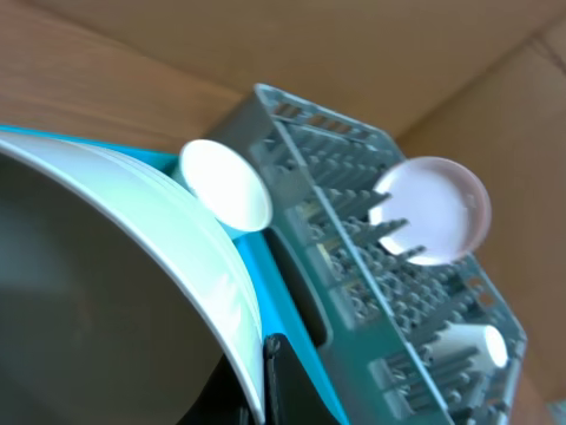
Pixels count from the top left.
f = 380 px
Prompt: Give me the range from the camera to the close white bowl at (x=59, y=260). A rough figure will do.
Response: Close to 5 inches.

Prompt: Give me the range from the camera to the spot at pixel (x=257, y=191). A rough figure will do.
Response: Close to 18 inches.

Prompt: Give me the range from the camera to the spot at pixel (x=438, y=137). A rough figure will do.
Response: Close to 44 inches.

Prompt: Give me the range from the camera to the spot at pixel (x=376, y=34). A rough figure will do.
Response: Close to 29 inches.

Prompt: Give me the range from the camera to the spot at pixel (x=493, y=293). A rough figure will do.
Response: Close to 30 inches.

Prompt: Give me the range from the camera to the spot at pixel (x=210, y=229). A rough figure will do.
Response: Close to 4 inches.

